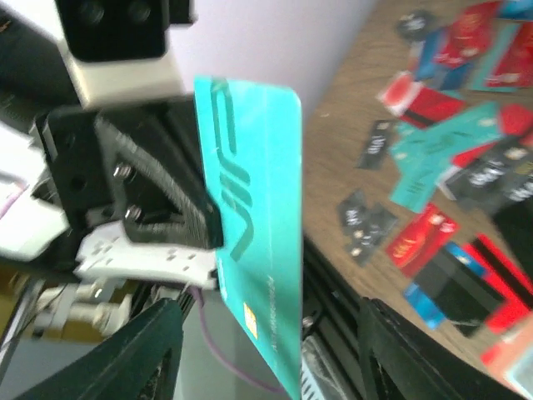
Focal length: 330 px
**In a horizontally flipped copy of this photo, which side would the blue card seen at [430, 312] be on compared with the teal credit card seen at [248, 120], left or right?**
left

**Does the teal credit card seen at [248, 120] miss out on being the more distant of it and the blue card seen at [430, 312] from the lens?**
yes

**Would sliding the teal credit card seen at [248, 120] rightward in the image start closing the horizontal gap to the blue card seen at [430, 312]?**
yes

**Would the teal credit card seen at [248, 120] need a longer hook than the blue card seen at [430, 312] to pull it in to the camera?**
no

